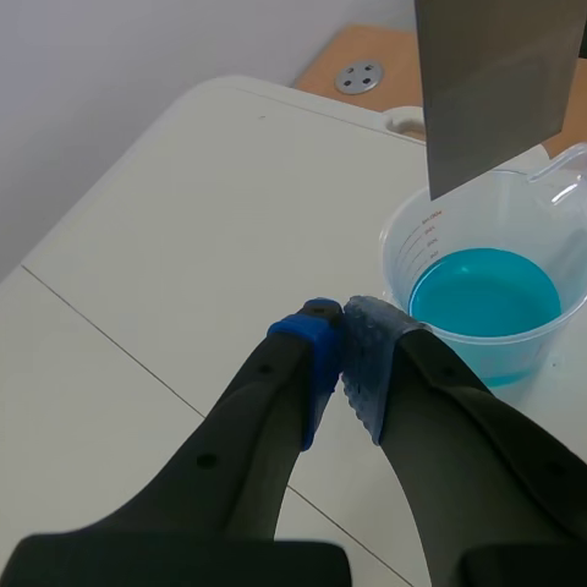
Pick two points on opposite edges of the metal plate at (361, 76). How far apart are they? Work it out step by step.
Real span ~ 7.9 cm
Edge pixels: (335, 85), (381, 69)
Span in the image = sqrt((381 - 335)**2 + (85 - 69)**2) = 49 px
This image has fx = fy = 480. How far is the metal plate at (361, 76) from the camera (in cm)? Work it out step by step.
Depth = focal length * real span / span in the image = 480 * 7.9 / 49 = 77.4 cm
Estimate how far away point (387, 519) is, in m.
0.25
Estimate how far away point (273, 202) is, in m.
0.39
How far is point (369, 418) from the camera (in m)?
0.12
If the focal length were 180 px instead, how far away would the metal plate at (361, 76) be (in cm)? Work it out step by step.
Depth = focal length * real span / span in the image = 180 * 7.9 / 49 = 29.0 cm
